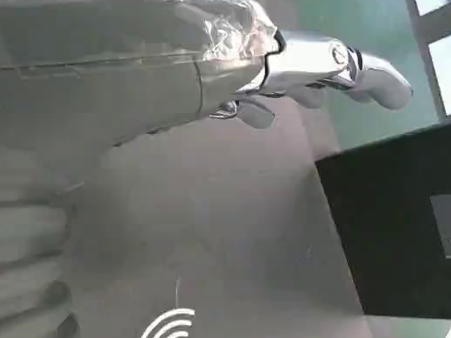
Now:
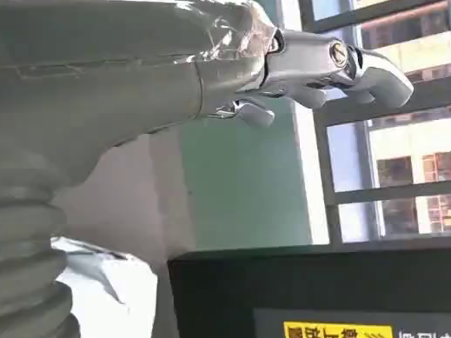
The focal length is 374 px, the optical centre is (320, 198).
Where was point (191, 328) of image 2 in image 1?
[352, 233]
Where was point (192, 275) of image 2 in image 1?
[347, 170]
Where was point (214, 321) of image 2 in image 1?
[379, 221]
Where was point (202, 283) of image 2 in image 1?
[359, 181]
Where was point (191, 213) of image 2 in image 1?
[329, 112]
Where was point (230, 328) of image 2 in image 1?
[401, 227]
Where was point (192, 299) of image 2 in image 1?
[350, 201]
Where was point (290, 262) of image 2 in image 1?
out of view
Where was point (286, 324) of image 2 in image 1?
out of view
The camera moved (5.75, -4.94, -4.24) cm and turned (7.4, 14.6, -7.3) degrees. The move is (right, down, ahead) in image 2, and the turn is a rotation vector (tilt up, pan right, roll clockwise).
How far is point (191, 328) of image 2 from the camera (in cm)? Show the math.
Same point in image 1: (352, 233)
Lens distortion: small
With the camera's turn undone = (352, 233) rotated by (-7.4, -14.6, 7.3) degrees = (248, 281)
Shift in x = 248 - 191 = 57 px
Pixels from centre = 248 - 320 = -72 px
Depth = (focal length × move right - pixels from centre × move ahead) / shift = (374 × 5.75 - (-72) × (-4.24)) / 57 = (2150.5 - 305.28) / 57 = 1845.22 / 57 = 32.4 cm
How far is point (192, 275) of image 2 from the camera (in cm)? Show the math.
Same point in image 1: (347, 170)
Lens distortion: small
With the camera's turn undone = (347, 170) rotated by (-7.4, -14.6, 7.3) degrees = (251, 216)
Shift in x = 251 - 192 = 59 px
Pixels from centre = 251 - 320 = -69 px
Depth = (focal length × move right - pixels from centre × move ahead) / shift = (374 × 5.75 - (-69) × (-4.24)) / 59 = (2150.5 - 292.56) / 59 = 1857.94 / 59 = 31.5 cm
